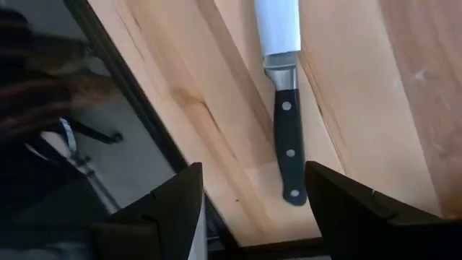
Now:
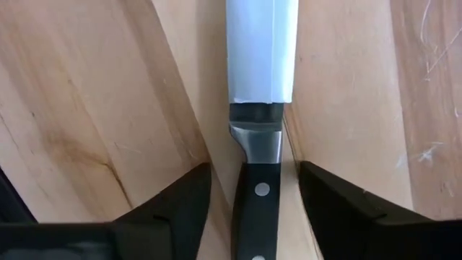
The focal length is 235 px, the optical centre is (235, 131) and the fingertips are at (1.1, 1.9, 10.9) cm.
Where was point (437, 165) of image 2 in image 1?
[430, 82]
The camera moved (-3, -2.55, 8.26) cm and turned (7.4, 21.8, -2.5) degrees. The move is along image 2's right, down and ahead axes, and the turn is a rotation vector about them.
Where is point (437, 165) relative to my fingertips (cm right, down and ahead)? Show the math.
Match in image 1: (430, 82)
Lens distortion: small
Without the rotation = (430, 82) rotated by (-7.4, -21.8, 2.5) degrees = (310, 125)
Shift in x = 310 − 437 = -127 px
Pixels from centre = 310 − 235 = 75 px
Depth = (focal length × move right − pixels from centre × move ahead) / shift = (235 × (-3) − 75 × 8.26) / (-127) = (-705 − 619.5) / (-127) = -1324.5 / (-127) = 10.4 cm
Right of the camera ≈ 9.1 cm
Down from the camera ≈ 1.6 cm
From the fingertips = (right, down, depth) − fingertips = (9.1, 1.6, 10.4) − (1.1, 1.9, 10.9) = (8.0, -0.3, -0.5) cm
Between the fingers? no
